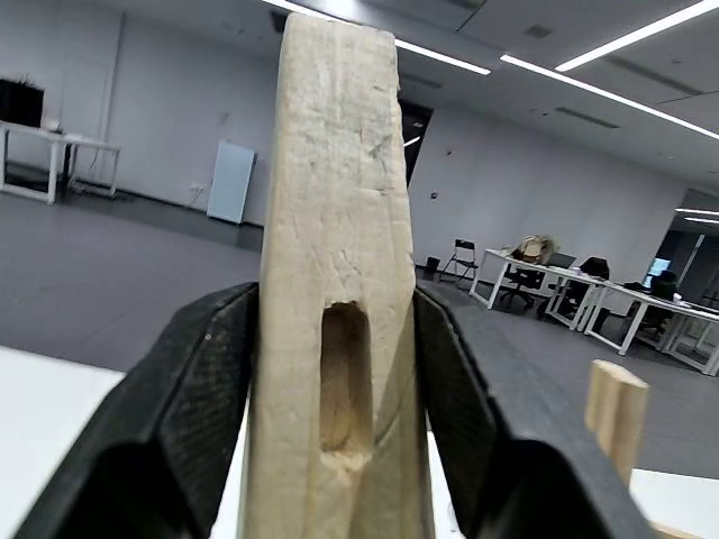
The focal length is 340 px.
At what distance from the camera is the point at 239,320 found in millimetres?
75

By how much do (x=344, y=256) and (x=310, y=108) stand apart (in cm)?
4.6

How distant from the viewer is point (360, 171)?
94mm

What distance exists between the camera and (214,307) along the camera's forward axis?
0.070m

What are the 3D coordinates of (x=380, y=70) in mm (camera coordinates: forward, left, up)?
(107, -9, 65)

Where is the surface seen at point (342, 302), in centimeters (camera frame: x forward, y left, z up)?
(8.0, 0.2, -0.6)

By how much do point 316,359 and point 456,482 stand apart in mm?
36

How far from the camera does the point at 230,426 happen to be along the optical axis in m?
0.070

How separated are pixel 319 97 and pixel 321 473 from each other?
3.81 inches

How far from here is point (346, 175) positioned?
9.2cm

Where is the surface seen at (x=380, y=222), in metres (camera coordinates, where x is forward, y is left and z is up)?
(0.089, -0.008, 0.015)

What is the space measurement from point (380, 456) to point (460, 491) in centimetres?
1.7

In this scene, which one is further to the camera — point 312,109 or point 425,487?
point 312,109

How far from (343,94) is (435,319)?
7.2 centimetres

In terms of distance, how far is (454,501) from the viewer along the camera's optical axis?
0.064 meters

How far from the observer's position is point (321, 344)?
8.1cm

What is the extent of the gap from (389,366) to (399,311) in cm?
1.3

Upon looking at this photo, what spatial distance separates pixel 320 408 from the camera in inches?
2.98

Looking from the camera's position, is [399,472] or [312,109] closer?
[399,472]

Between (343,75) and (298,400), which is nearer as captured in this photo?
(298,400)

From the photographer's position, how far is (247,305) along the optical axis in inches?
3.12
